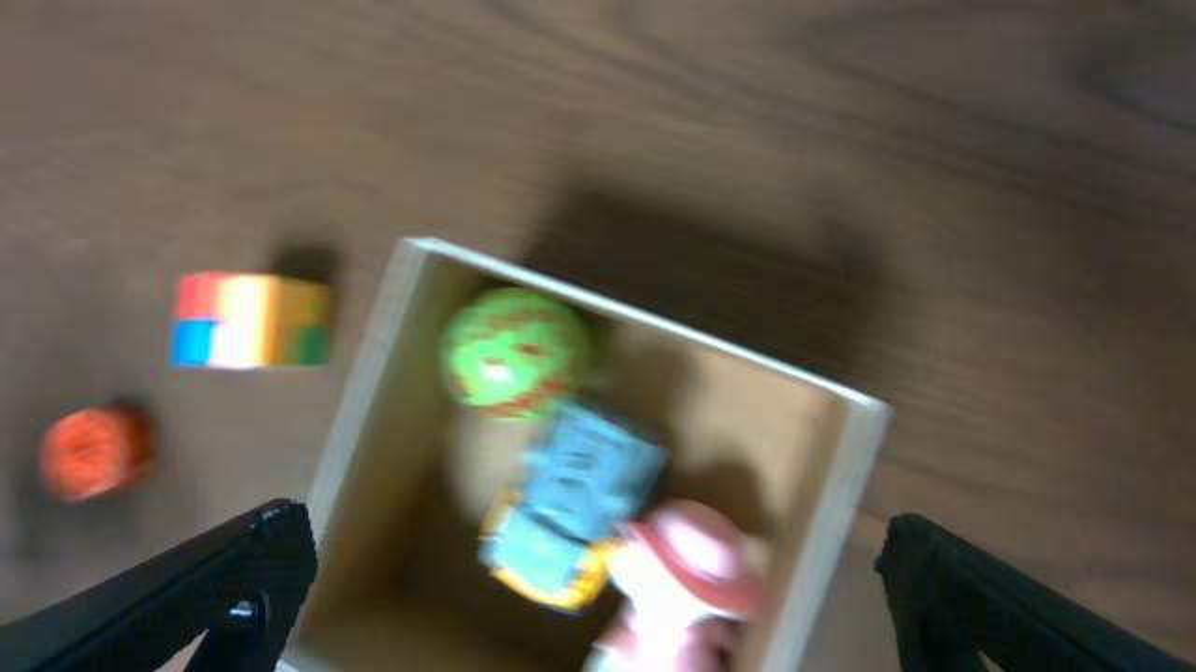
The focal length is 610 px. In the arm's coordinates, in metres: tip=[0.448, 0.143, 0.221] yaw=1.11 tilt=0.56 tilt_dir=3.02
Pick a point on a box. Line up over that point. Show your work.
Box: at (770, 430)
Going straight down, the gripper lands at: (682, 443)
Gap right in the image ≈ 0.044 m
Gap up in the image ≈ 0.008 m
Image right, in the arm's axes = (cos(yaw), sin(yaw)) = (cos(1.11), sin(1.11)) = (0.445, 0.896)
Image up, in the arm's axes = (-sin(yaw), cos(yaw)) = (-0.896, 0.445)
Move = gap right × image right + gap up × image up = 0.044 × (0.445, 0.896) + 0.008 × (-0.896, 0.445) = (0.012, 0.043) m
Goal = tip + move = (0.448, 0.143) + (0.012, 0.043) = (0.460, 0.186) m
Length of the move = √(0.012² + 0.043²) = 0.045 m
Lined up to begin with (within 0.02 m)? 0.045 ≥ 0.02, so no
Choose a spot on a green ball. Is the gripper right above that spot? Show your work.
Green ball: at (516, 338)
Going straight down, the gripper lands at: (682, 443)
Gap right in the image ≈ -0.068 m
Gap up in the image ≈ 0.050 m
Image right, in the arm's axes = (cos(yaw), sin(yaw)) = (cos(1.11), sin(1.11)) = (0.445, 0.896)
Image up, in the arm's axes = (-sin(yaw), cos(yaw)) = (-0.896, 0.445)
Move = gap right × image right + gap up × image up = -0.068 × (0.445, 0.896) + 0.050 × (-0.896, 0.445) = (-0.075, -0.039) m
Goal = tip + move = (0.448, 0.143) + (-0.075, -0.039) = (0.373, 0.104) m
Length of the move = √((-0.075)² + (-0.039)²) = 0.085 m
Lined up (within 0.02 m)? 0.085 ≥ 0.02, so no
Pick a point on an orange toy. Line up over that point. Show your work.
Orange toy: at (98, 441)
Going straight down, the gripper lands at: (682, 443)
Gap right in the image ≈ -0.348 m
Gap up in the image ≈ -0.006 m
Image right, in the arm's axes = (cos(yaw), sin(yaw)) = (cos(1.11), sin(1.11)) = (0.445, 0.896)
Image up, in the arm's axes = (-sin(yaw), cos(yaw)) = (-0.896, 0.445)
Move = gap right × image right + gap up × image up = -0.348 × (0.445, 0.896) + (-0.006) × (-0.896, 0.445) = (-0.149, -0.314) m
Goal = tip + move = (0.448, 0.143) + (-0.149, -0.314) = (0.299, -0.171) m
Length of the move = √((-0.149)² + (-0.314)²) = 0.348 m
Lined up to begin with (within 0.02 m)? 0.348 ≥ 0.02, so no
